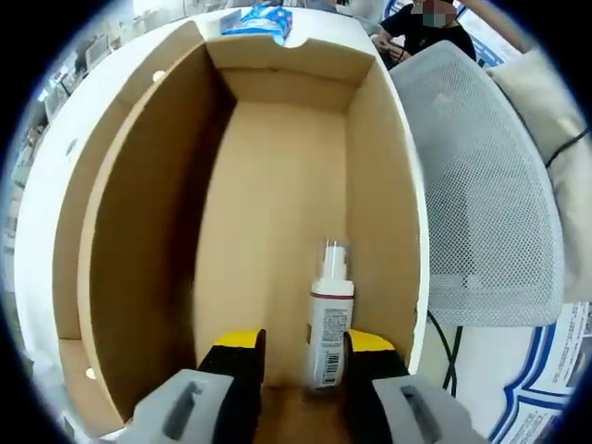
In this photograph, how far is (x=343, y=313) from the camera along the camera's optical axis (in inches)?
4.92

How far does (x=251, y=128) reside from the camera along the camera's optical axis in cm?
16.5

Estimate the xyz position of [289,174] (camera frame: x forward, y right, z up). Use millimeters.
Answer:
(164, -14, 59)

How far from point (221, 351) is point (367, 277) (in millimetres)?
96

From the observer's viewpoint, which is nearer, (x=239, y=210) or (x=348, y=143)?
(x=239, y=210)

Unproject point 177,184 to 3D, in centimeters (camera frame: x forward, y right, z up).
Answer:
(12.2, -9.9, 4.4)

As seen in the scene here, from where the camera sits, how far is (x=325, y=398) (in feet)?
0.37

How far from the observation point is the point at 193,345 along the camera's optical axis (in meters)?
0.13

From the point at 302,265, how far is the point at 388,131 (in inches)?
4.62

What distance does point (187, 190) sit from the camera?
13.7cm

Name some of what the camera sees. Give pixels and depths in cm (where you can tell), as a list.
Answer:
- white round table (37, 184)
- small white spray bottle (330, 319): 12.2 cm
- open brown cardboard shoe box (277, 213): 15.7 cm
- grey mesh chair (481, 176)

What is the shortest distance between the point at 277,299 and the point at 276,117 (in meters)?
0.17

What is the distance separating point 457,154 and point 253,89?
0.27 metres

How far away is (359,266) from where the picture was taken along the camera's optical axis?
5.25 inches

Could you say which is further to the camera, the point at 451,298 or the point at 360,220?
the point at 451,298

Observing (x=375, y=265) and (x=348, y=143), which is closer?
(x=375, y=265)

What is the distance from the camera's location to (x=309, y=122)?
178mm

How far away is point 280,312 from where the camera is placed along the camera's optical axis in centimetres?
14.5
